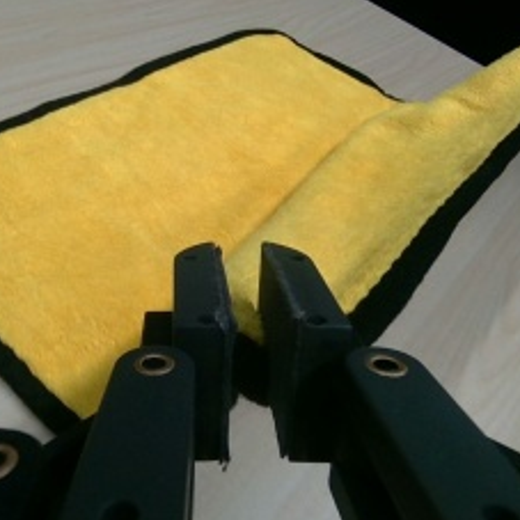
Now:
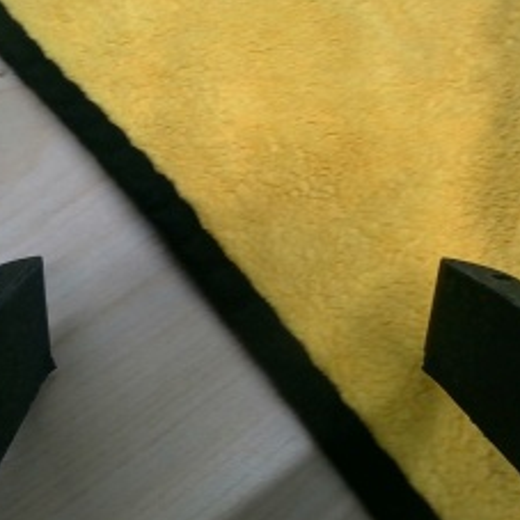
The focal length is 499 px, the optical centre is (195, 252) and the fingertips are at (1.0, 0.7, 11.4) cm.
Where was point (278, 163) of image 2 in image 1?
[81, 329]
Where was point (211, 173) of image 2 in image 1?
[36, 340]
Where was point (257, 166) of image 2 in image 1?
[67, 332]
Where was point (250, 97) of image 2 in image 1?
[64, 288]
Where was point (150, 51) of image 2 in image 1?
out of view
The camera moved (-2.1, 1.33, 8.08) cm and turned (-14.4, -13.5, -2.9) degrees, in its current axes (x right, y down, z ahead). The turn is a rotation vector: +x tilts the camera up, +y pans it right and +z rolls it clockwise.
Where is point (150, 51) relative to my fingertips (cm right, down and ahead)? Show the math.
In image 1: out of view, so can't triangulate
Estimated depth: about 14.3 cm
Right of the camera = (x - centre x) * depth / focal length = (150 - 195) * 14.3 / 499 = -1.3 cm
Down from the camera = (y - centre y) * depth / focal length = (51 - 252) * 14.3 / 499 = -5.8 cm
Offset = (right, down, depth) - fingertips = (-1.3, -5.8, 14.3) - (1.0, 0.7, 11.4) = (-2.3, -6.5, 2.9) cm
Would the fingertips close on that exact spot? no
